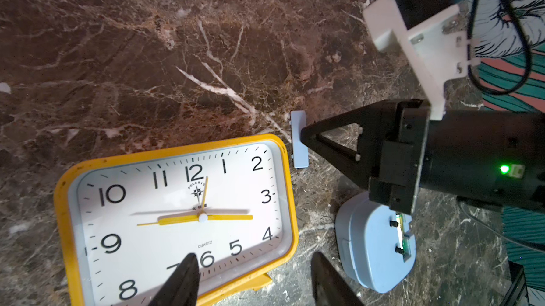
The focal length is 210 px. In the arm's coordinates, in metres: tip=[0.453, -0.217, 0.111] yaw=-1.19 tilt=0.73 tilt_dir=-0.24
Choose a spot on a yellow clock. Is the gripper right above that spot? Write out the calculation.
Yellow clock: pixel (181, 223)
Spot straight below the gripper: (214, 229)
Offset right in the picture ≈ -0.023 m
Offset up in the picture ≈ 0.006 m
Picture right, in the arm's axes = (cos(yaw), sin(yaw)) = (cos(-1.19), sin(-1.19)) = (0.372, -0.928)
Picture up, in the arm's axes = (-sin(yaw), cos(yaw)) = (0.928, 0.372)
Move = offset right × picture right + offset up × picture up = -0.023 × (0.372, -0.928) + 0.006 × (0.928, 0.372) = (-0.003, 0.024) m
Target = tip + move = (0.453, -0.217) + (-0.003, 0.024) = (0.450, -0.193) m
Distance to move = √((-0.003)² + 0.024²) = 0.024 m
Lined up (within 0.02 m)? 0.024 ≥ 0.02, so no
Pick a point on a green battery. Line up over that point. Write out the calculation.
Green battery: pixel (401, 235)
Spot straight below the gripper: (214, 229)
Offset right in the picture ≈ 0.220 m
Offset up in the picture ≈ -0.032 m
Picture right, in the arm's axes = (cos(yaw), sin(yaw)) = (cos(-1.19), sin(-1.19)) = (0.372, -0.928)
Picture up, in the arm's axes = (-sin(yaw), cos(yaw)) = (0.928, 0.372)
Move = offset right × picture right + offset up × picture up = 0.220 × (0.372, -0.928) + (-0.032) × (0.928, 0.372) = (0.052, -0.216) m
Target = tip + move = (0.453, -0.217) + (0.052, -0.216) = (0.505, -0.433) m
Distance to move = √(0.052² + (-0.216)²) = 0.222 m
Lined up before the move (within 0.02 m)? 0.222 ≥ 0.02, so no
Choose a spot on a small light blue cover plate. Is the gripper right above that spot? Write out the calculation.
Small light blue cover plate: pixel (296, 142)
Spot straight below the gripper: (214, 229)
Offset right in the picture ≈ 0.098 m
Offset up in the picture ≈ 0.068 m
Picture right, in the arm's axes = (cos(yaw), sin(yaw)) = (cos(-1.19), sin(-1.19)) = (0.372, -0.928)
Picture up, in the arm's axes = (-sin(yaw), cos(yaw)) = (0.928, 0.372)
Move = offset right × picture right + offset up × picture up = 0.098 × (0.372, -0.928) + 0.068 × (0.928, 0.372) = (0.100, -0.066) m
Target = tip + move = (0.453, -0.217) + (0.100, -0.066) = (0.553, -0.283) m
Distance to move = √(0.100² + (-0.066)²) = 0.120 m
Lined up (within 0.02 m)? 0.120 ≥ 0.02, so no
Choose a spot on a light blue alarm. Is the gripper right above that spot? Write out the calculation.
Light blue alarm: pixel (374, 248)
Spot straight below the gripper: (214, 229)
Offset right in the picture ≈ 0.169 m
Offset up in the picture ≈ -0.036 m
Picture right, in the arm's axes = (cos(yaw), sin(yaw)) = (cos(-1.19), sin(-1.19)) = (0.372, -0.928)
Picture up, in the arm's axes = (-sin(yaw), cos(yaw)) = (0.928, 0.372)
Move = offset right × picture right + offset up × picture up = 0.169 × (0.372, -0.928) + (-0.036) × (0.928, 0.372) = (0.029, -0.170) m
Target = tip + move = (0.453, -0.217) + (0.029, -0.170) = (0.482, -0.387) m
Distance to move = √(0.029² + (-0.170)²) = 0.172 m
Lined up (within 0.02 m)? 0.172 ≥ 0.02, so no
